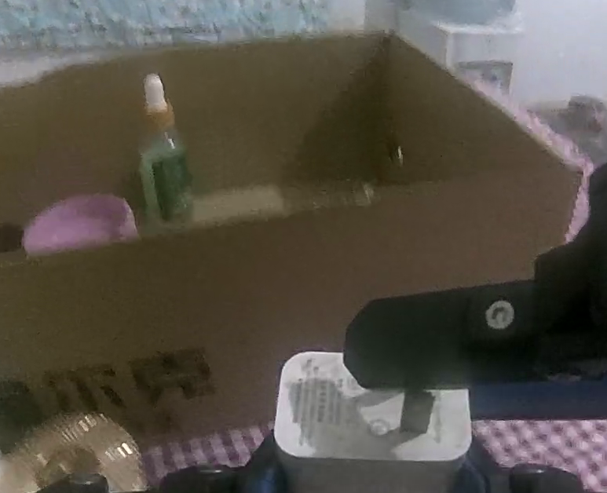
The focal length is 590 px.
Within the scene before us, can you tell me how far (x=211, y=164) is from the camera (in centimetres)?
41.8

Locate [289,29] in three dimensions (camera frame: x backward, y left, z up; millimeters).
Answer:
(-1508, 47, 579)

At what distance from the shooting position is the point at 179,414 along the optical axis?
244mm

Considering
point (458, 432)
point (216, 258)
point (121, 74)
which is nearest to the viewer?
point (458, 432)

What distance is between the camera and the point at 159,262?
0.635 ft

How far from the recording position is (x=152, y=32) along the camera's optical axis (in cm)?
138.8

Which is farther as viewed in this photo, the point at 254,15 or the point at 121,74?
the point at 254,15

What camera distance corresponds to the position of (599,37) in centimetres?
182.3

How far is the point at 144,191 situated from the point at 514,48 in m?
1.353

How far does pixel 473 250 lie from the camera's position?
0.754 ft

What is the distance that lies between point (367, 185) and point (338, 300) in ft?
0.799

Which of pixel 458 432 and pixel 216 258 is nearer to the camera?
pixel 458 432

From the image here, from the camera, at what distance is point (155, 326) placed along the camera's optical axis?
0.209 m

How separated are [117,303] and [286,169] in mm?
255

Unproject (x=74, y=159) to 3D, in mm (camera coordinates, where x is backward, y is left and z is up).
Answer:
(-387, 159, 62)

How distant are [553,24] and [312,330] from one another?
1883mm

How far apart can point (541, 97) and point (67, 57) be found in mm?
1502

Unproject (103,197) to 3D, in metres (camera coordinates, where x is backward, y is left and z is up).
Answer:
(-0.399, 0.140, 0.036)

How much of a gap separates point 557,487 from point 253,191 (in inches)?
14.47

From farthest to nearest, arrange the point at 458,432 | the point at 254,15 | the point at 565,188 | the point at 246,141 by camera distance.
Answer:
the point at 254,15 > the point at 246,141 > the point at 565,188 > the point at 458,432

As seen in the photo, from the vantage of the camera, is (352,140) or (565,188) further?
(352,140)

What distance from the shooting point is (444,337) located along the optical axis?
10.6 centimetres

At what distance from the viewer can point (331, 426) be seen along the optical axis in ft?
0.394
